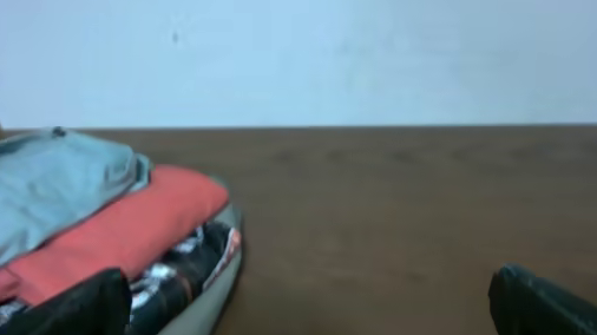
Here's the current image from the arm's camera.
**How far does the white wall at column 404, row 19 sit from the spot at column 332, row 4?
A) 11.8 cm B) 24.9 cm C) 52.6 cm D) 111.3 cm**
A

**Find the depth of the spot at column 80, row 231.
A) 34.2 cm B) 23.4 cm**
A

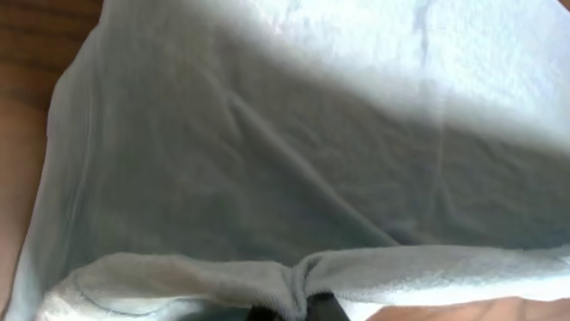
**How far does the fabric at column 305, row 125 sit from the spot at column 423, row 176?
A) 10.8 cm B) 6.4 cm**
A

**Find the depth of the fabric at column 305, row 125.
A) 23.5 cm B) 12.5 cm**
A

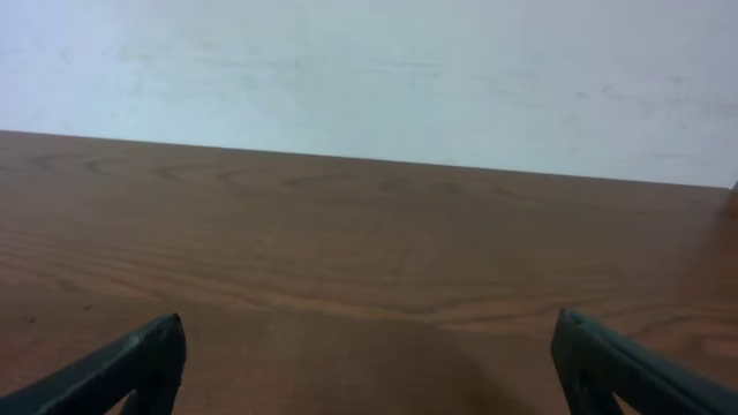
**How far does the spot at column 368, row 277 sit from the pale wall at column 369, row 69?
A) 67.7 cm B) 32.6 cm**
B

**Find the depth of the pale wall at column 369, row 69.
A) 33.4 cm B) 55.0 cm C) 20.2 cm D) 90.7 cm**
B

